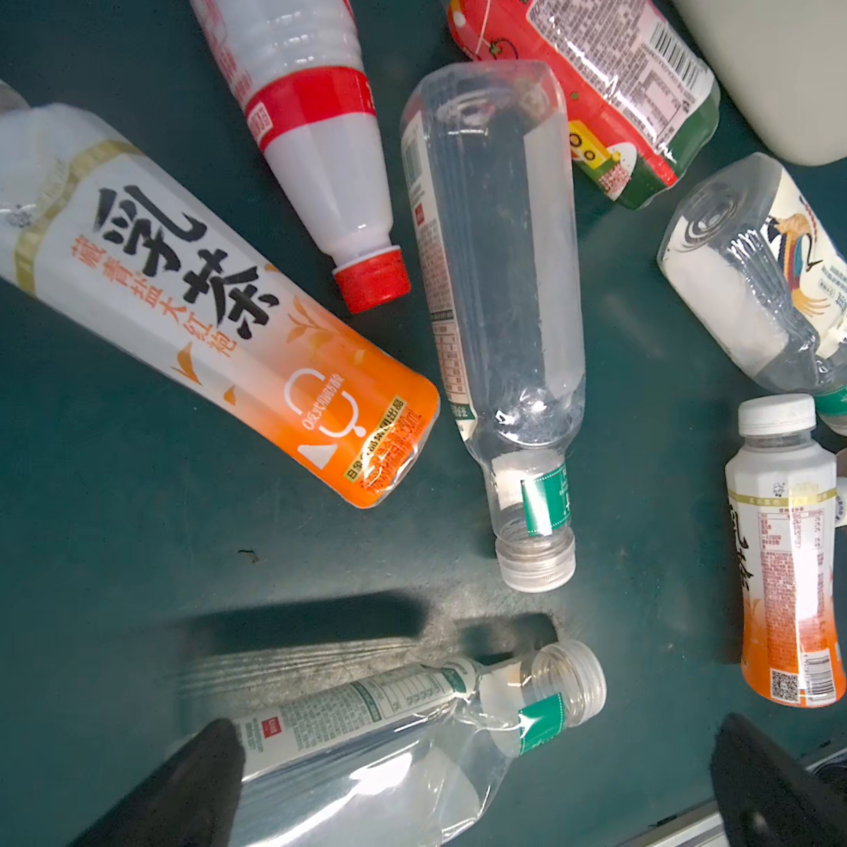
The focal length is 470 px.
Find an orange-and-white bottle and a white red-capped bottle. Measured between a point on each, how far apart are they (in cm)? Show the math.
Orange-and-white bottle: pixel (82, 221), depth ~ 14.3 cm
White red-capped bottle: pixel (284, 45), depth ~ 15.9 cm
Difference across the image ~ 8.3 cm
Depth difference = 15.9 - 14.3 = 1.6 cm
Distance = sqrt(difference across the image**2 + depth difference**2) = sqrt(8.3**2 + 1.6**2) = 8.5 cm
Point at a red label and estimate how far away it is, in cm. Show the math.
Location: (312, 95)
Opposite edges: (247, 121), (368, 83)
Apparent size = sqrt((368 - 247)**2 + (121 - 83)**2) = 127 px
True size ~ 4.6 cm
Depth = focal length * true size / apparent size = 470 * 4.6 / 127 = 17.0 cm
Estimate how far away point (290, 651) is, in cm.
22.9
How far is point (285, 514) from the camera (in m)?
0.221
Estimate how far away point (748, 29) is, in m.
0.239
